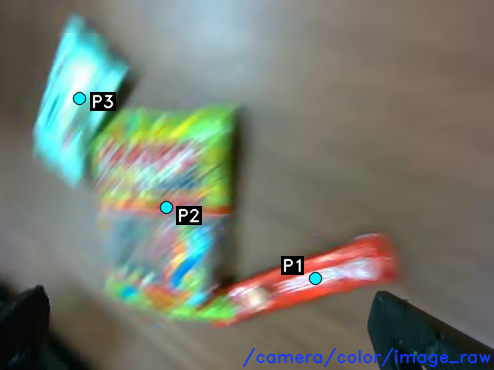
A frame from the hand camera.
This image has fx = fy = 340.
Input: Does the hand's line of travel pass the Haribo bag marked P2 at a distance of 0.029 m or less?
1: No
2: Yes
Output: 1
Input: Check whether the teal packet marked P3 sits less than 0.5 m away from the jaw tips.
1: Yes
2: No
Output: 1
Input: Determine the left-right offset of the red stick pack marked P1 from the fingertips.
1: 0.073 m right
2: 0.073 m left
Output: 1
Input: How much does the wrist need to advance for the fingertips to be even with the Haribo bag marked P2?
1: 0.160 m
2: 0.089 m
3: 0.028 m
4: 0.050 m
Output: 1
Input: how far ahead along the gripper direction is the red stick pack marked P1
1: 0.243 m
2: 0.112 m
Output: 2
